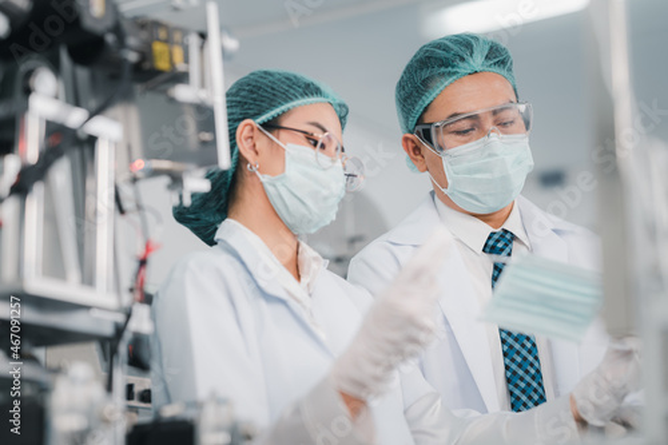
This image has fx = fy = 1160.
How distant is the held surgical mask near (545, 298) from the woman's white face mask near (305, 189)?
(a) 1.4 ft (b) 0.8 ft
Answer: (a) 1.4 ft
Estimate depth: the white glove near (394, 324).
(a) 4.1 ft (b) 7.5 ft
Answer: (a) 4.1 ft
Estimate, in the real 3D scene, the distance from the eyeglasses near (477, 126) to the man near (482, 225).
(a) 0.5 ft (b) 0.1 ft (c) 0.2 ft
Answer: (a) 0.5 ft
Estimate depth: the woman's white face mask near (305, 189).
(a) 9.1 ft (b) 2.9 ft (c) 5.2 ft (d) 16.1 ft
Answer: (c) 5.2 ft
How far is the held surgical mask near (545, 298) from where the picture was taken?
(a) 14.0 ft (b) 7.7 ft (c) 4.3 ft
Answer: (c) 4.3 ft
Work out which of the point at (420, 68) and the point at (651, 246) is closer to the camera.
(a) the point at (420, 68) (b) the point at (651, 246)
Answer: (b) the point at (651, 246)
